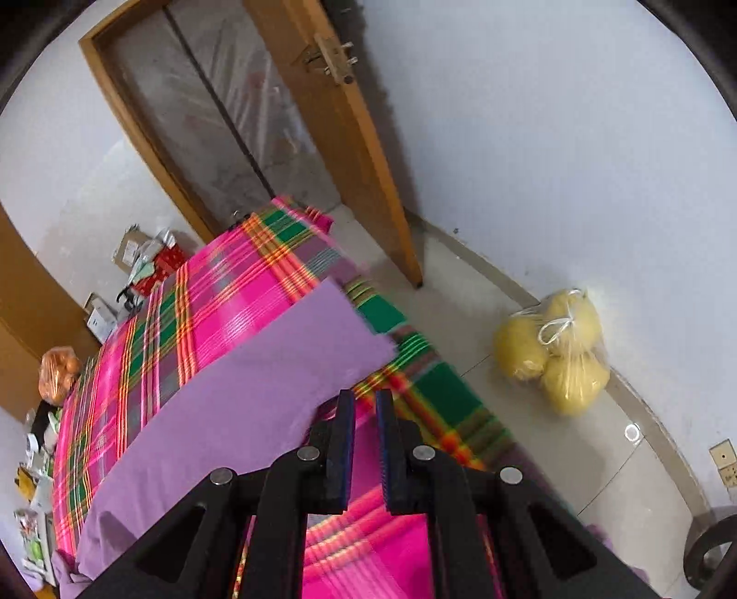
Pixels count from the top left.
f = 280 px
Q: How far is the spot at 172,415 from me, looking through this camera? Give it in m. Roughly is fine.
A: 0.20
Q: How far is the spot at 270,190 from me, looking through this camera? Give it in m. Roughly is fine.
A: 1.58
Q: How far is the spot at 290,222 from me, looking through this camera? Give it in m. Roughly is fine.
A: 0.34
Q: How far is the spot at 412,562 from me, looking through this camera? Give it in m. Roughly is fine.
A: 0.10
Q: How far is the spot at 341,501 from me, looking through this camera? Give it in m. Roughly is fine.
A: 0.06
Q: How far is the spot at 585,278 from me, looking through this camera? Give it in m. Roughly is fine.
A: 0.56
